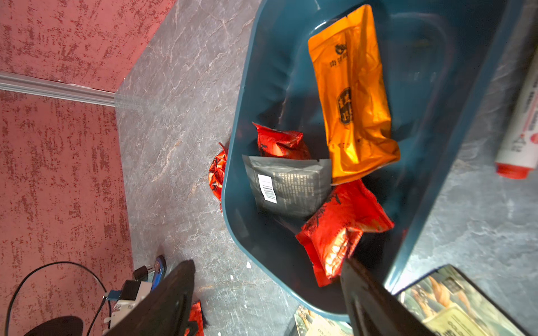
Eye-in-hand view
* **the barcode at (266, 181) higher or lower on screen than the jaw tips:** higher
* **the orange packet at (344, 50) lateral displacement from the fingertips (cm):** right 6
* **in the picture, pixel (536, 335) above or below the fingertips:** below
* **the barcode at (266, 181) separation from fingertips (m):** 0.11
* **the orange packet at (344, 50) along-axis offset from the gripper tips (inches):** 5
